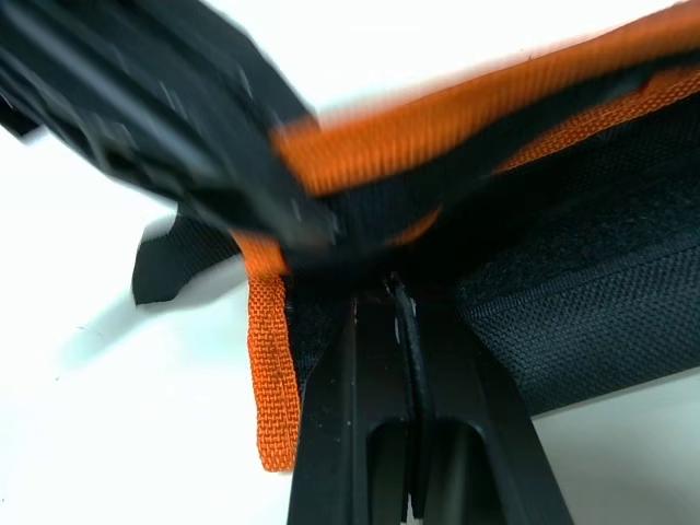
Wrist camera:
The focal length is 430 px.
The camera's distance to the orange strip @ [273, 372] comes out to 9.8 centimetres.
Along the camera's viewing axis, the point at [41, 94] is 6.9 centimetres out.
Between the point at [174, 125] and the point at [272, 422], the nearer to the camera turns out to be the point at [174, 125].
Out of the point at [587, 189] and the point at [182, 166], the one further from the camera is the point at [587, 189].
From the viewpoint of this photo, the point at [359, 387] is 6.5 centimetres away.
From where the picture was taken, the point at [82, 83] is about 6.5 centimetres away.
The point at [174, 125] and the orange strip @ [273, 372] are 5.7 centimetres apart.
